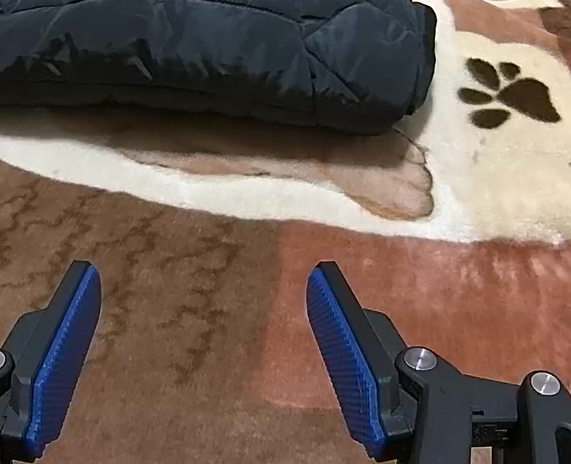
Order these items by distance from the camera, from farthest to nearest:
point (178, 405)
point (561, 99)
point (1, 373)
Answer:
1. point (561, 99)
2. point (178, 405)
3. point (1, 373)

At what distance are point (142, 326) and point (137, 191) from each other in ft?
0.40

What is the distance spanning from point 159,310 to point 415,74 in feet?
0.88

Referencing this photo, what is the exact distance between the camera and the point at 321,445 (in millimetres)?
236

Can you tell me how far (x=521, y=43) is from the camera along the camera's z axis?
0.46 m

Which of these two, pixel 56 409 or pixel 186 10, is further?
pixel 186 10

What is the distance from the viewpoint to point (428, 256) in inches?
12.82

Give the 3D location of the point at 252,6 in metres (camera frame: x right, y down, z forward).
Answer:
(-0.022, -0.179, 0.326)

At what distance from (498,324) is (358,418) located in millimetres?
247

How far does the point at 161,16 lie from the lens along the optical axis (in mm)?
315

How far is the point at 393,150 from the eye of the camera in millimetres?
384

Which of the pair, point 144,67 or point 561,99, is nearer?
point 144,67

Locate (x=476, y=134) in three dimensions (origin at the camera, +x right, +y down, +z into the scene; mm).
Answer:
(184, -84, 395)

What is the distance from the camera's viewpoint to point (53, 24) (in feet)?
1.05

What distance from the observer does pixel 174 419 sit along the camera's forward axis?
23.9 cm

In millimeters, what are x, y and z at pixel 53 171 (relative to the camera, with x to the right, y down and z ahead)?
(-197, -48, 346)

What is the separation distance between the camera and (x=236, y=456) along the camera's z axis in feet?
0.75

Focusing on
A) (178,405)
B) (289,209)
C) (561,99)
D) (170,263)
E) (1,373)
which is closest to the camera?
(1,373)

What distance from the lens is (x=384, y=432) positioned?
0.07 meters

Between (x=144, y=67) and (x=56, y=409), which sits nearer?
(x=56, y=409)

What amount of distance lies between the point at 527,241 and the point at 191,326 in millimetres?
269

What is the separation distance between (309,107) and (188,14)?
121 millimetres

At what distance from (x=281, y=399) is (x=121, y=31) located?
11.54 inches
